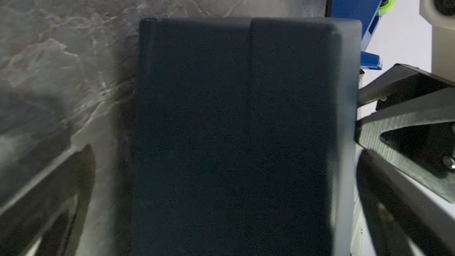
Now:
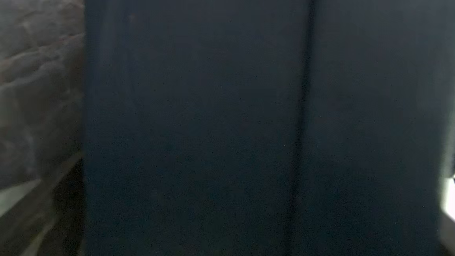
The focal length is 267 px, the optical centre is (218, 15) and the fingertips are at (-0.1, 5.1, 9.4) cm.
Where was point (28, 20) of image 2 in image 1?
[126, 61]
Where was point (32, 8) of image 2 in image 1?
[129, 53]
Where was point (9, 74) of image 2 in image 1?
[116, 96]
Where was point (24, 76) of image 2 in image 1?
[124, 97]
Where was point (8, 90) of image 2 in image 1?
[116, 105]
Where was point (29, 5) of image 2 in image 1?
[127, 52]
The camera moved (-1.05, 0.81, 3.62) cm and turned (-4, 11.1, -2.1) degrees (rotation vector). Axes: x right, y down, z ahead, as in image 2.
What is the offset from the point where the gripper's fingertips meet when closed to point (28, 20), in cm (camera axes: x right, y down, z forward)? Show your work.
Same point in image 1: (126, 61)
Lens distortion: small
With the camera's turn undone = (126, 61) rotated by (4, -11.1, 2.1) degrees = (63, 41)
Shift in x = 63 - 28 = 35 px
Pixels from centre = 63 - 218 = -155 px
Depth = (focal length × move right - pixels from centre × move ahead) / shift = (267 × (-1.05) - (-155) × 3.62) / 35 = (-280.35 - (-561.1)) / 35 = 280.75 / 35 = 8.0 cm
Right of the camera = (x - centre x) × depth / focal length = (28 - 218) × 8.0 / 267 = -5.7 cm
Down from the camera = (y - centre y) × depth / focal length = (20 - 15) × 8.0 / 267 = 0.1 cm
Offset = (right, down, depth) - fingertips = (-5.7, 0.1, 8.0) - (-0.1, 5.1, 9.4) = (-5.6, -5.0, -1.4) cm
Would closing now pinch that exact spot? no
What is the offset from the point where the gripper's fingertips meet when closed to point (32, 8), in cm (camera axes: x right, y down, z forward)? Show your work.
Same point in image 1: (129, 53)
Lens distortion: small
With the camera's turn undone = (129, 53) rotated by (4, -11.1, 2.1) degrees = (67, 32)
Shift in x = 67 - 32 = 35 px
Pixels from centre = 67 - 218 = -151 px
Depth = (focal length × move right - pixels from centre × move ahead) / shift = (267 × (-1.05) - (-151) × 3.62) / 35 = (-280.35 - (-546.62)) / 35 = 266.27 / 35 = 7.6 cm
Right of the camera = (x - centre x) × depth / focal length = (32 - 218) × 7.6 / 267 = -5.3 cm
Down from the camera = (y - centre y) × depth / focal length = (8 - 15) × 7.6 / 267 = -0.2 cm
Offset = (right, down, depth) - fingertips = (-5.3, -0.2, 7.6) - (-0.1, 5.1, 9.4) = (-5.2, -5.3, -1.8) cm
Would closing now pinch that exact spot? no
